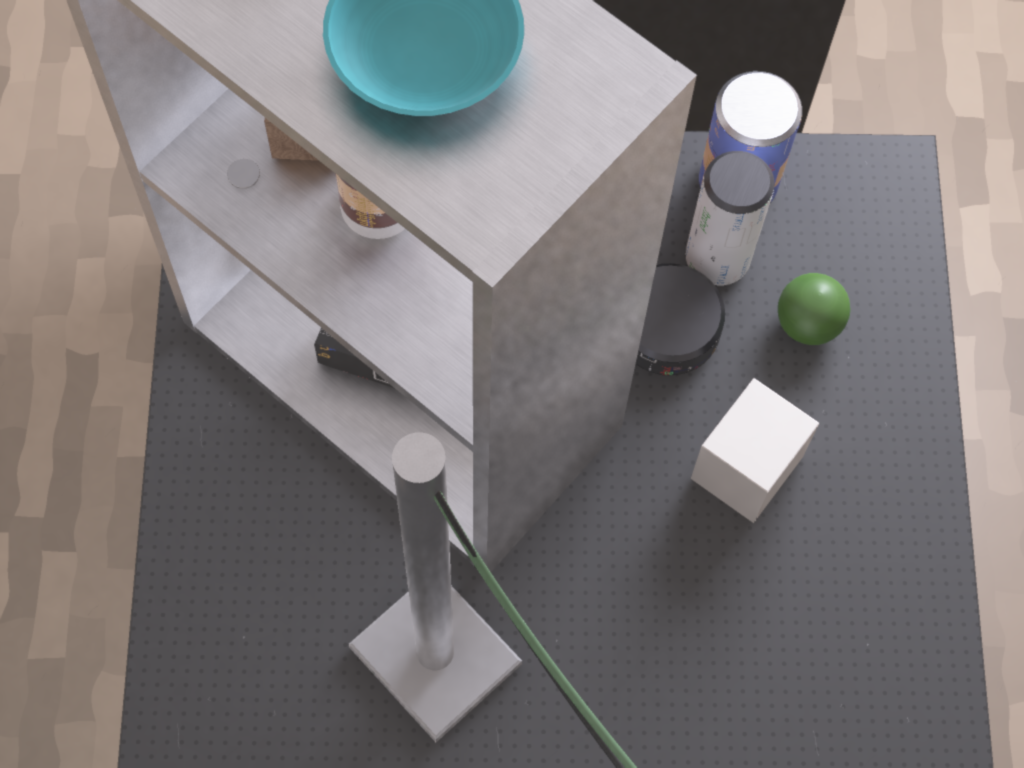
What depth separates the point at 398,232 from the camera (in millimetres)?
1186

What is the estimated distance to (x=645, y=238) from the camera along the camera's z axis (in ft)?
3.56

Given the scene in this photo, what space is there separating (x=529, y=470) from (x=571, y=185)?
367mm

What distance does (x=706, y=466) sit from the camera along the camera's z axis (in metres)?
1.36

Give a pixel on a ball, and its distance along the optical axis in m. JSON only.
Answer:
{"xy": [813, 309], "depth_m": 1.404}

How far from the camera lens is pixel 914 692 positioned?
1.35 metres

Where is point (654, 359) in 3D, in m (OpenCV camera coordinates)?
(0.111, -0.019, 1.412)

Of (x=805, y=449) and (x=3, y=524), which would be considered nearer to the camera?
(x=805, y=449)

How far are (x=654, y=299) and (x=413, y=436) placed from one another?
0.51 metres

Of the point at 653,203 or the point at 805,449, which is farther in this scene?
the point at 805,449

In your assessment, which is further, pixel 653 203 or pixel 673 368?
pixel 673 368

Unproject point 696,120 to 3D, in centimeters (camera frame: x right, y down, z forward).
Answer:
(22.4, -32.0, 221.3)

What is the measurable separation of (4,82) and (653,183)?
175.9 centimetres

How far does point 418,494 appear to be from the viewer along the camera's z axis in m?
0.96

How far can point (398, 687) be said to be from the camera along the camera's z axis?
132.7 centimetres

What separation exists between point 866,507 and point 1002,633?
0.97 meters

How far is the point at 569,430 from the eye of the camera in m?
1.27

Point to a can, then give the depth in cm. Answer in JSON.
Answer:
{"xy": [729, 216], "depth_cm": 135.5}

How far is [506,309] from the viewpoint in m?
0.94
